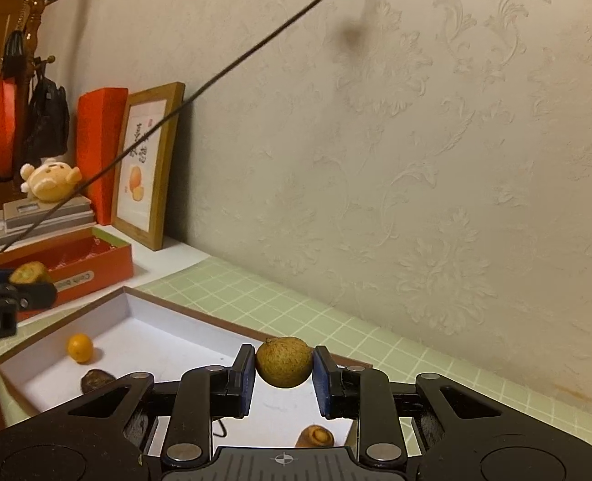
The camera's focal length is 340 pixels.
<question>Estimate the camera's range to pixel (243, 7).</question>
<answer>20.1 inches</answer>
<question>Is pixel (255, 324) out past 30 inches from the camera?</question>
<answer>No</answer>
<question>I want to know how far pixel (402, 13) is from pixel (255, 324).</question>
<answer>18.0 inches</answer>
<question>depth check: pixel (416, 47) vs pixel (28, 306), which is farther</question>
<answer>Pixel (416, 47)</answer>
